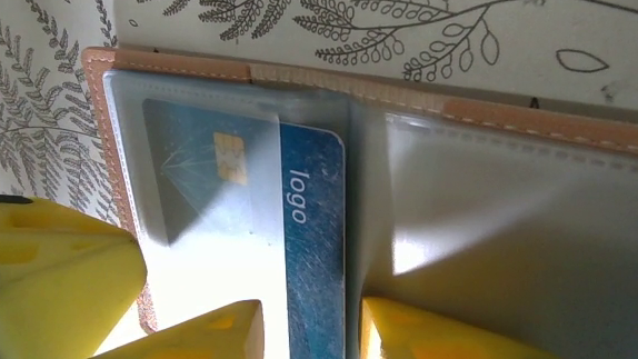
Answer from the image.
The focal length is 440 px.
(1) Determine the vertical component, in the gripper camera image, of the card holder at [526, 221]'s offset from the gripper's pointing line.
Solution: up 0.032 m
(2) How far off is the blue card at [310, 255] from the hand's fingertips?
Solution: approximately 0.014 m
(3) Test item: indicate whether the card holder at [526, 221] is located left or right of the gripper.
Solution: right
